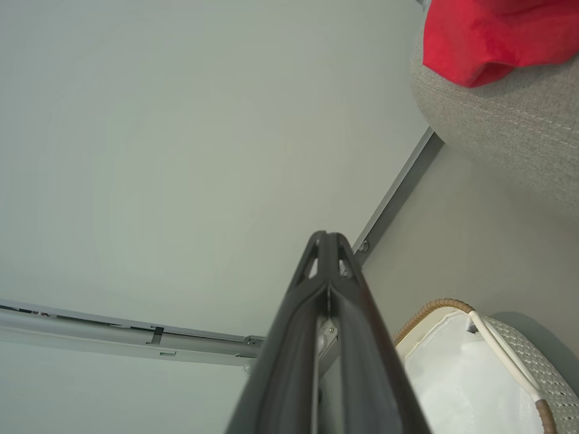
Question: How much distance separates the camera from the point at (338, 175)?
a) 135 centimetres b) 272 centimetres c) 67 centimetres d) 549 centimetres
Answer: c

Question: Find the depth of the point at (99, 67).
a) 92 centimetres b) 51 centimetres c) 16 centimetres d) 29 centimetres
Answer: b

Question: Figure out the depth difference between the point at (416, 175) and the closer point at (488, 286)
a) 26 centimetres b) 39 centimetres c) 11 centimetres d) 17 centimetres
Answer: a

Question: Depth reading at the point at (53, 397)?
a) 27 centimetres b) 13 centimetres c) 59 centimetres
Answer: c

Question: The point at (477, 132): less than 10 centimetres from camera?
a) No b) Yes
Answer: a

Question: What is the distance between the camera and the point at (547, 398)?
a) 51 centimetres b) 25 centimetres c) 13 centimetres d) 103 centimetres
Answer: b

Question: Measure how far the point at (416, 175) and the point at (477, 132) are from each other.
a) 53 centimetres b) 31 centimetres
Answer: a

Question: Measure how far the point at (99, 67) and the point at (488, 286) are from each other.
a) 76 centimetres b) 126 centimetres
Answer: a

